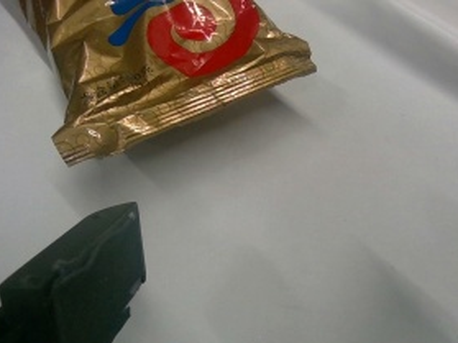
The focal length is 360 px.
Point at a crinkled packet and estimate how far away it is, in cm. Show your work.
Location: (160, 59)
Endpoints: (60, 79), (276, 28)
Span in pixels = √((276 - 60)² + (79 - 28)²) = 222 px
Physical span ≈ 8.4 cm
Depth = focal length · physical span / span in pixels = 360 · 8.4 / 222 = 13.6 cm
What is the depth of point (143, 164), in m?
0.148
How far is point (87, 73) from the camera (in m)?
0.126
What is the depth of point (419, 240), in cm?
13.2
